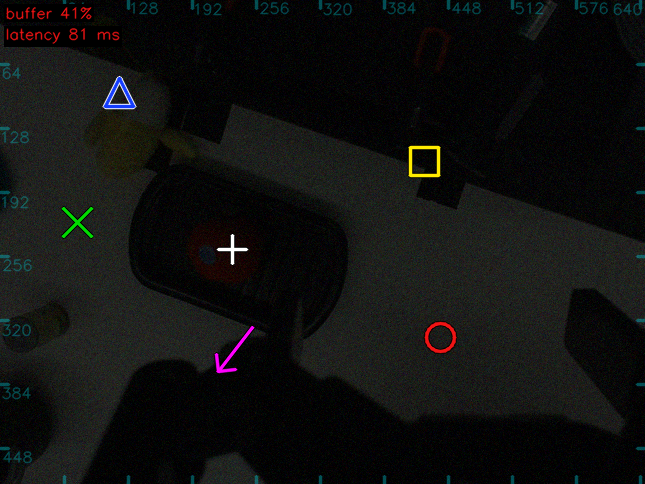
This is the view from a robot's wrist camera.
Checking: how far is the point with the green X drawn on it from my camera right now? 61.2 cm.
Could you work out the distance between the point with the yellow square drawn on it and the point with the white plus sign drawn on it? 23.9 cm.
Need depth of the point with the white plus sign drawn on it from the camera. 52.7 cm.
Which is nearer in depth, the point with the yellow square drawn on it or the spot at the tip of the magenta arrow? The spot at the tip of the magenta arrow.
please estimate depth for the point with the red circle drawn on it 59.2 cm.
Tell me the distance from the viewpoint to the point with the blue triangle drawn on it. 59.0 cm.
